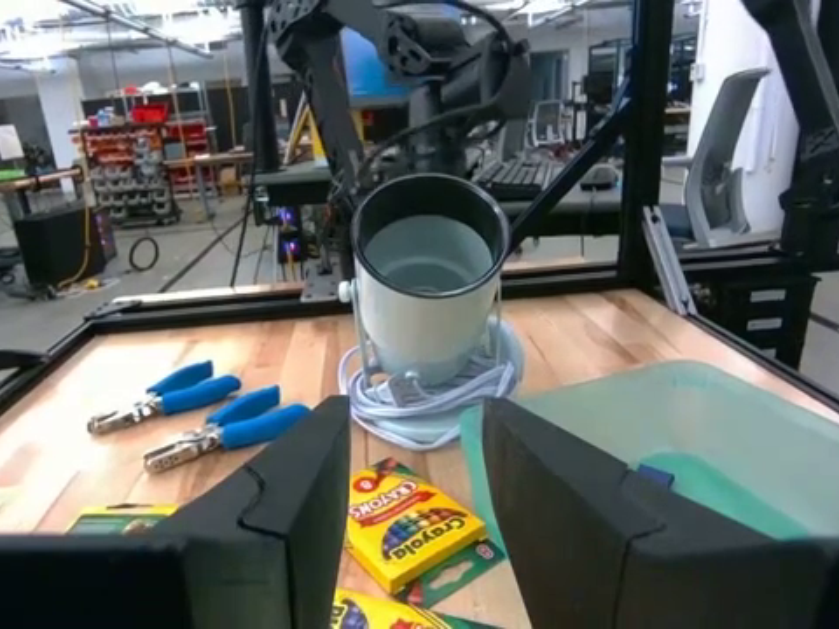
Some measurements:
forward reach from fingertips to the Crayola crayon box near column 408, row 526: 17.6 cm
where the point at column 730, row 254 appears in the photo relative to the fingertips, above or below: above
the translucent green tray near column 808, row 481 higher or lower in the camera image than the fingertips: lower
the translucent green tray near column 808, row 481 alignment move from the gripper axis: right 24.3 cm, down 14.1 cm
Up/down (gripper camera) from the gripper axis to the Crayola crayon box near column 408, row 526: down
